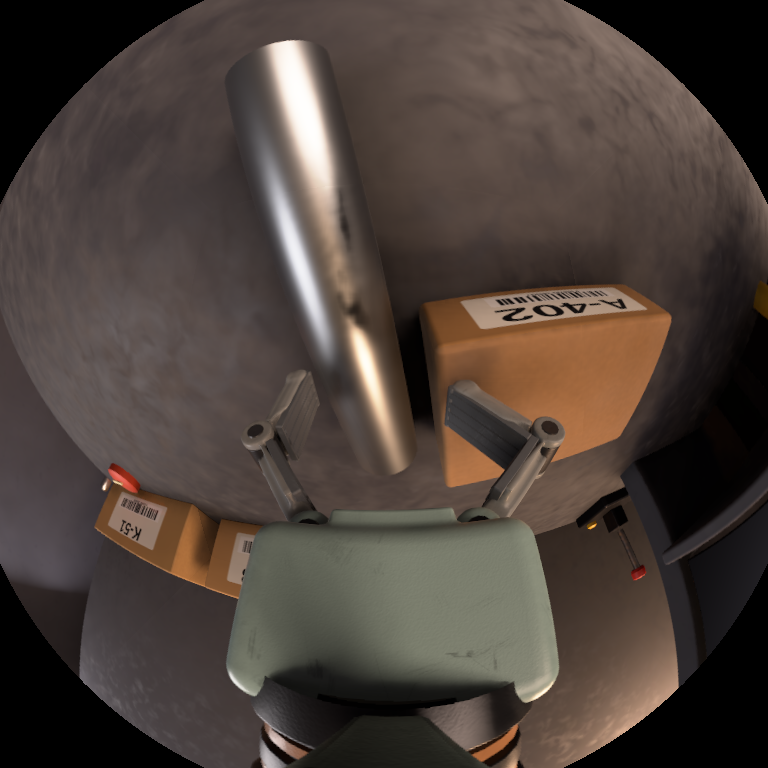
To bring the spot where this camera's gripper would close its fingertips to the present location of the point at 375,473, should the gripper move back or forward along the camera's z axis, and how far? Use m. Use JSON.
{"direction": "forward", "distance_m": 0.049}

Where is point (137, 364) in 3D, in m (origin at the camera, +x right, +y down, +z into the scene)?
(-0.246, -0.019, 0.170)

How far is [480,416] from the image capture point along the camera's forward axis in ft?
0.332

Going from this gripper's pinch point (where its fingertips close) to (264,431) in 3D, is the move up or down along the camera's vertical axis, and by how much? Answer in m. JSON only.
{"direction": "down", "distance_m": 0.018}

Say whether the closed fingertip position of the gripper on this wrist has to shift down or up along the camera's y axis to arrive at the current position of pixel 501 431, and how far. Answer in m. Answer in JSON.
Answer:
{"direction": "down", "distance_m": 0.018}

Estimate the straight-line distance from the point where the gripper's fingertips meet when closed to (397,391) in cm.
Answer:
0.9

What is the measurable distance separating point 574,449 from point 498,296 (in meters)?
0.141

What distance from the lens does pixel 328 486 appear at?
0.958 ft

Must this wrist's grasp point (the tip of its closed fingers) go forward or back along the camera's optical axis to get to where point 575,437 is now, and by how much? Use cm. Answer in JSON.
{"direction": "forward", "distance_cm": 1.8}

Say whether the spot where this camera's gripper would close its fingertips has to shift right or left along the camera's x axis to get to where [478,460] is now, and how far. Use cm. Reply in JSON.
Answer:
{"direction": "right", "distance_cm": 5.9}

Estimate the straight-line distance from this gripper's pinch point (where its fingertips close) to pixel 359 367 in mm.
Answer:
24

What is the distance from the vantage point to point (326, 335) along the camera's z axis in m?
0.111

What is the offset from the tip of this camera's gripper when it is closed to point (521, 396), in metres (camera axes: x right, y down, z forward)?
(0.069, 0.005, -0.011)

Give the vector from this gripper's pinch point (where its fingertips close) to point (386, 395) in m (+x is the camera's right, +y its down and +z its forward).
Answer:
(-0.004, 0.005, 0.003)

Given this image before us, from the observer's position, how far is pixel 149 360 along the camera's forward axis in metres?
0.169

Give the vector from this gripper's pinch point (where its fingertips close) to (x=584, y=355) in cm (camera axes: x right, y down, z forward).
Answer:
(10.3, -1.7, -2.8)

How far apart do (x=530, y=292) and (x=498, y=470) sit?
0.129 metres

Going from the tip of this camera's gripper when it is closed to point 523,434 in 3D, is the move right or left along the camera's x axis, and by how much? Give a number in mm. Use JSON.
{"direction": "right", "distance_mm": 47}

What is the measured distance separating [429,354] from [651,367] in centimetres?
17.4

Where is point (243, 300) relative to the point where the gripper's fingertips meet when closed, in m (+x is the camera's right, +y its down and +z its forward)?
(-0.099, -0.057, 0.009)
